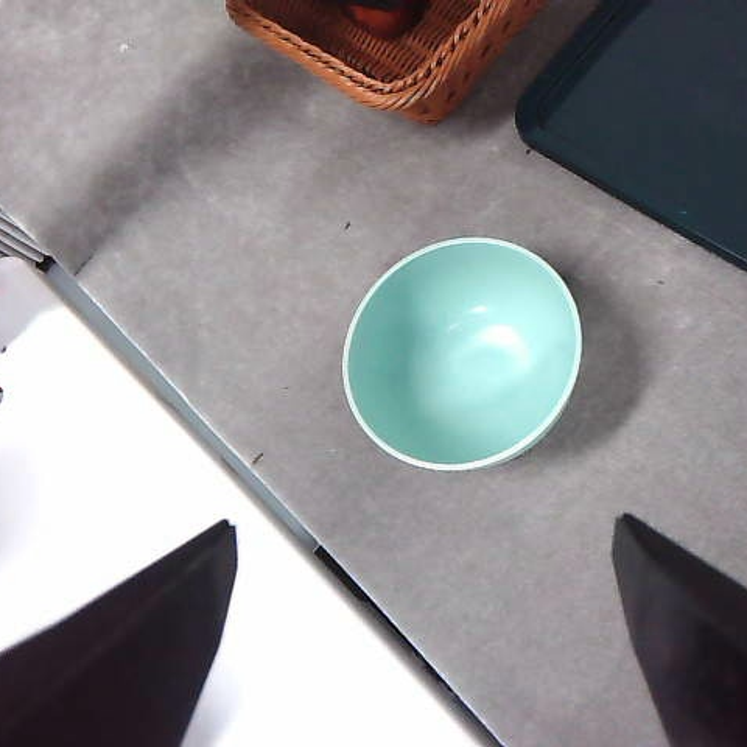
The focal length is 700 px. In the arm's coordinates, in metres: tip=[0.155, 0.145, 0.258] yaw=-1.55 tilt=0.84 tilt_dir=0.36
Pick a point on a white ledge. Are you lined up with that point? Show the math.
White ledge: pixel (72, 469)
Going straight down, the gripper lands at: (601, 627)
Gap right in the picture ≈ -0.322 m
Gap up in the picture ≈ 0.098 m
Picture right, in the arm's axes = (cos(yaw), sin(yaw)) = (cos(-1.55), sin(-1.55)) = (0.021, -1.000)
Picture up, in the arm's axes = (-sin(yaw), cos(yaw)) = (1.000, 0.021)
Move = gap right * picture right + gap up * picture up = -0.322 * (0.021, -1.000) + 0.098 * (1.000, 0.021) = (0.091, 0.324) m
Goal = tip + move = (0.155, 0.145) + (0.091, 0.324) = (0.246, 0.469) m
Length of the move = sqrt(0.091^2 + 0.324^2) = 0.337 m
Lined up (within 0.02 m)? 0.337 >= 0.02, so no
